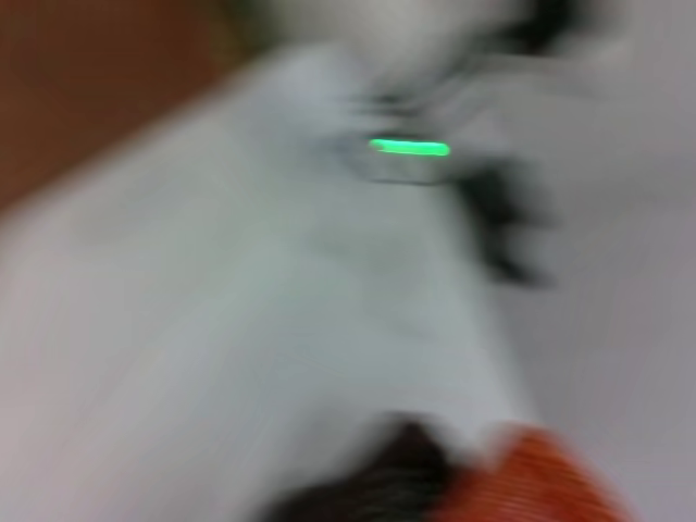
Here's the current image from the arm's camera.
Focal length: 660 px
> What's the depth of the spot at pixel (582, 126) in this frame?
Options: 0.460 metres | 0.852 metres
0.852 metres
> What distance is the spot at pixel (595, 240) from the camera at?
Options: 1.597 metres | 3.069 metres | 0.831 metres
0.831 metres
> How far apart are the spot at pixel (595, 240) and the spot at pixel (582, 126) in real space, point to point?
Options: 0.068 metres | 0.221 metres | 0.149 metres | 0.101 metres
0.149 metres
